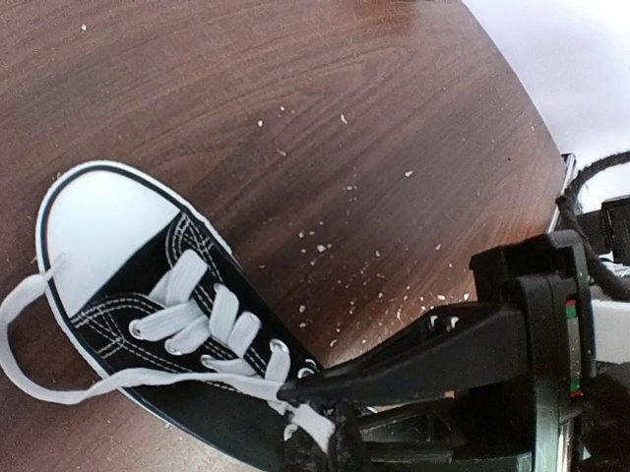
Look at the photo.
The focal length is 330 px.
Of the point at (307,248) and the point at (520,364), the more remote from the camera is the point at (307,248).
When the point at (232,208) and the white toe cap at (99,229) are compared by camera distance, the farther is the point at (232,208).
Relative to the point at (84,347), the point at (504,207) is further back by 21 centimetres.
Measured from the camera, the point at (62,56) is 15 centimetres away.
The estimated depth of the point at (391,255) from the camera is 24 centimetres.
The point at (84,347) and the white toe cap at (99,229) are 5 centimetres apart.
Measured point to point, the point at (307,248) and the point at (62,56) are 21 centimetres apart.
